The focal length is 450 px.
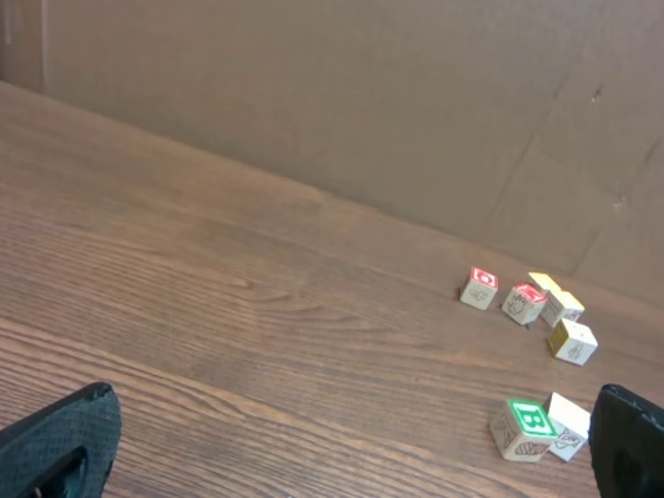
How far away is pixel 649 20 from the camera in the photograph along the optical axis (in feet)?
1.564

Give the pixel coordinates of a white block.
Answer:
(567, 423)

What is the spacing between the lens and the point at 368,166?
606 mm

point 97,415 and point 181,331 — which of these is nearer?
point 97,415

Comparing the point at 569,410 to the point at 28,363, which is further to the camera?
the point at 569,410

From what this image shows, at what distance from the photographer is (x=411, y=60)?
537mm

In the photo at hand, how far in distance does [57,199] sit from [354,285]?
11.40 inches

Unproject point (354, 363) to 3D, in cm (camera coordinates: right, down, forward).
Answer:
(1.8, 9.0, 35.4)

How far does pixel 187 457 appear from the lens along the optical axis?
0.826ft

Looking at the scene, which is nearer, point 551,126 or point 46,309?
point 46,309

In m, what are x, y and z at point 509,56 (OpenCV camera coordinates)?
(0.209, -0.226, 0.517)

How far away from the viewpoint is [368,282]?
459mm

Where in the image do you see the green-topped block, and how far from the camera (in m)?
(527,425), 0.306 m

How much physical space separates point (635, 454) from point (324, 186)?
0.573 metres

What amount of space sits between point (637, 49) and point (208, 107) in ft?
1.721

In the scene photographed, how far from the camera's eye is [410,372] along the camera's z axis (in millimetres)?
363

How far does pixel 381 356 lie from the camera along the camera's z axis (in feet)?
1.209

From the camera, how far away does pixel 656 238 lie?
58.6 centimetres

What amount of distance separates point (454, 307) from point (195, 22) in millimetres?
462
